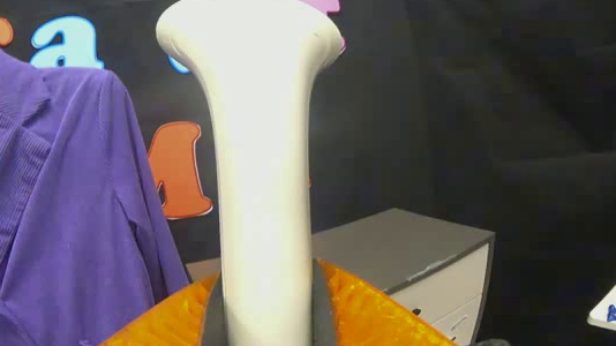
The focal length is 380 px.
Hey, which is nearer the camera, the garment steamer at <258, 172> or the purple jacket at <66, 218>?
The garment steamer
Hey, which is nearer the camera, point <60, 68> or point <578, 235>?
Point <60, 68>
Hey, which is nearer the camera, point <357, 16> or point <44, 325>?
Point <44, 325>
